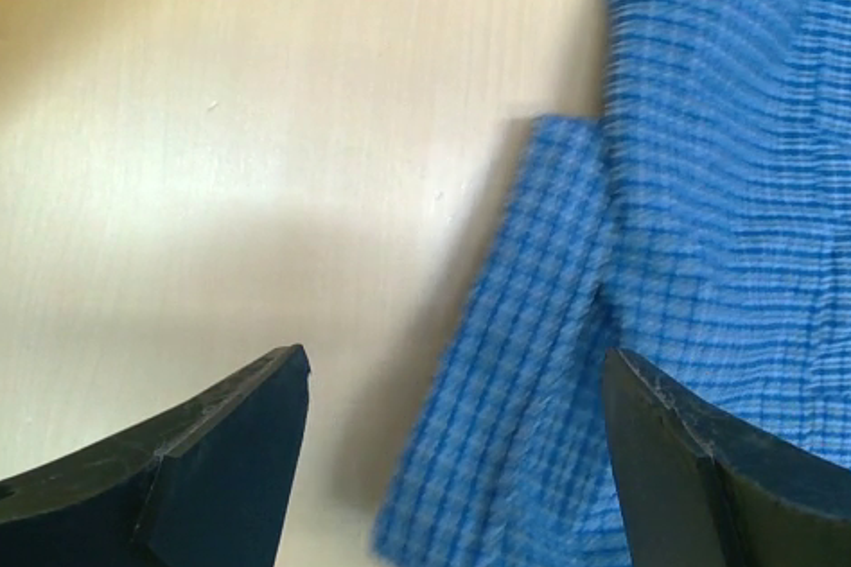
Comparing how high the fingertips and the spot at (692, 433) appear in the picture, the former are higher.
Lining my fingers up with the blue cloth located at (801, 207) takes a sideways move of 13.4 centimeters to the right.
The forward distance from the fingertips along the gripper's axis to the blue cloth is 11.7 centimeters.
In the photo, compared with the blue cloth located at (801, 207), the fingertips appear lower.
